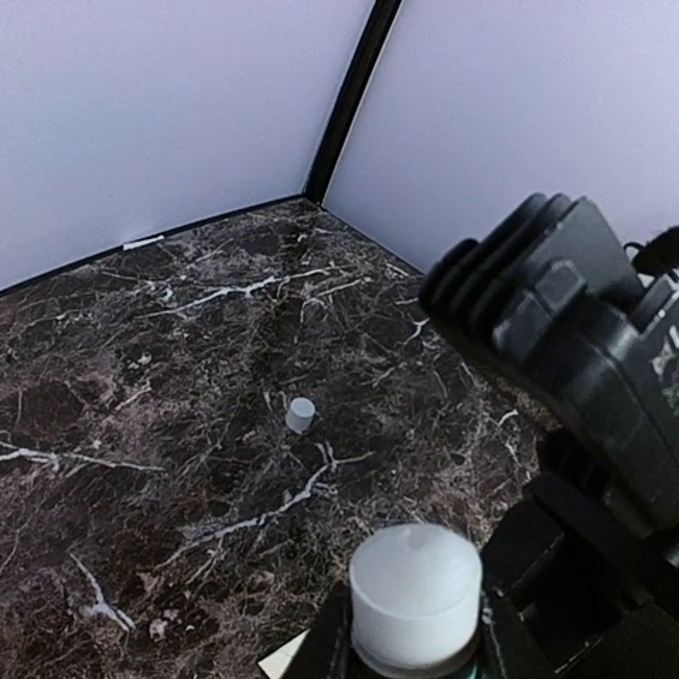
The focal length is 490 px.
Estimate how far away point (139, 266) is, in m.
0.52
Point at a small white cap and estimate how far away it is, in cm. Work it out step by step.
Position in the image: (299, 416)
Endpoints: (294, 432), (305, 398)
Span in pixels = √((305 - 294)² + (432 - 398)²) = 36 px
Real span ≈ 3.3 cm
Distance from the camera = focal length · real span / span in pixels = 490 · 3.3 / 36 = 44.9 cm
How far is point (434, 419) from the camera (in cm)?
52.7
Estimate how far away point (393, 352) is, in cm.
58.6
